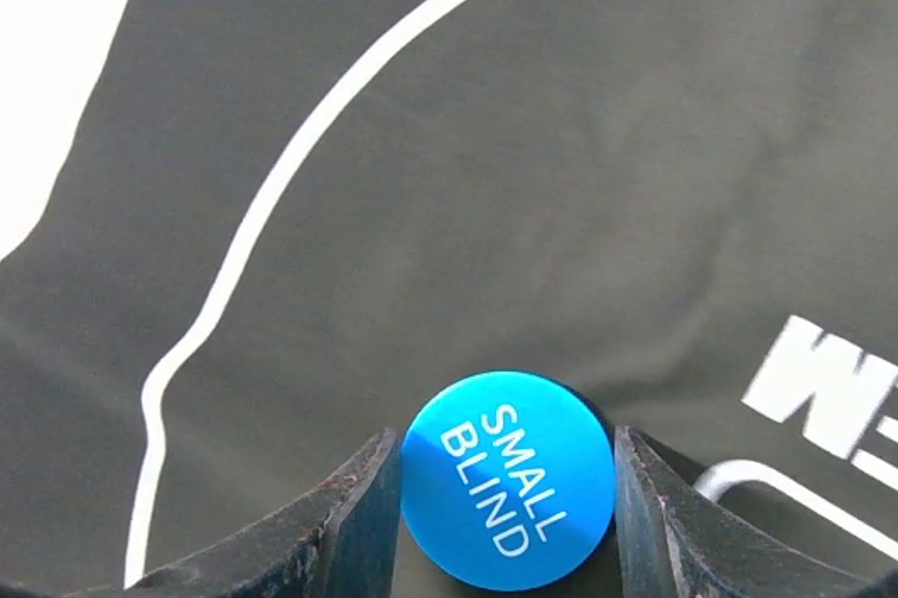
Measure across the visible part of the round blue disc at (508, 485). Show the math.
Real span ≈ 4.7 cm
Edge pixels: (508, 372), (508, 590)
Apparent span = 590 - 372 = 218 px
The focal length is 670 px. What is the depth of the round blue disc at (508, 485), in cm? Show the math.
Depth = focal length × real span / apparent span = 670 × 4.7 / 218 = 14.4 cm
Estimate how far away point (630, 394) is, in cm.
15.2
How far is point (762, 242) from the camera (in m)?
0.14
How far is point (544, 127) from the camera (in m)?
0.16
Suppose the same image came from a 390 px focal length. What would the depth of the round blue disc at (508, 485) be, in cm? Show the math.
Depth = focal length × real span / apparent span = 390 × 4.7 / 218 = 8.4 cm
